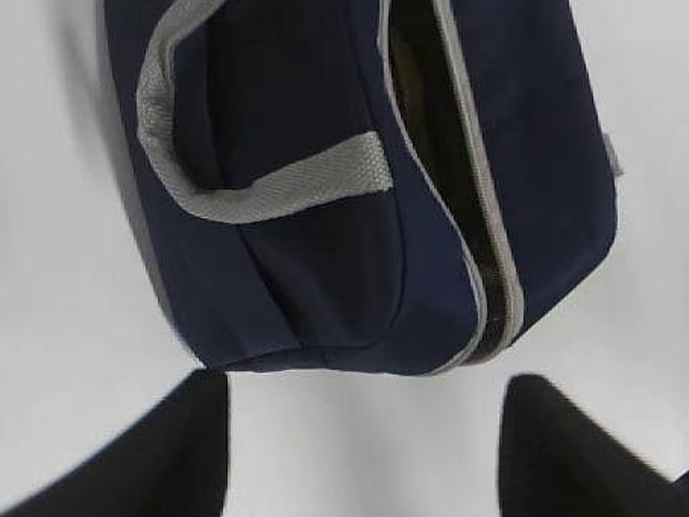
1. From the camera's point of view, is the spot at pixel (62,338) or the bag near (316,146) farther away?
The spot at pixel (62,338).
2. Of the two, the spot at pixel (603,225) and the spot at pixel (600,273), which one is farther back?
The spot at pixel (600,273).
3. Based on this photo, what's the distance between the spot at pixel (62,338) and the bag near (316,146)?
0.218 m.
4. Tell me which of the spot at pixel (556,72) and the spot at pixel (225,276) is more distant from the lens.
The spot at pixel (225,276).
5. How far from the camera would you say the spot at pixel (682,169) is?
0.652 m.
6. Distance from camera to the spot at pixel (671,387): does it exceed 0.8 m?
No.
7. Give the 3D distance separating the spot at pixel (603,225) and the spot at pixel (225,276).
0.169 m.
